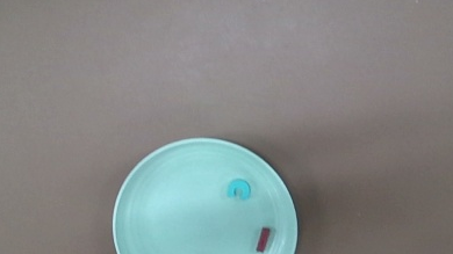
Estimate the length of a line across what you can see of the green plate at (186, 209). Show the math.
Actual span ≈ 19.7 cm
Opposite edges: (113, 227), (296, 227)
Span in pixels = 296 - 113 = 183 px
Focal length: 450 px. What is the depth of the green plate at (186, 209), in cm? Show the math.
Depth = focal length * actual span / span in pixels = 450 * 19.7 / 183 = 48.4 cm
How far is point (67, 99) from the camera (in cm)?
49.9
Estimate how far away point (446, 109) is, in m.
0.477
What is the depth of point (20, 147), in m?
0.507
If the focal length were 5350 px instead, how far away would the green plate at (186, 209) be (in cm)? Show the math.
Depth = focal length * actual span / span in pixels = 5350 * 19.7 / 183 = 575.9 cm
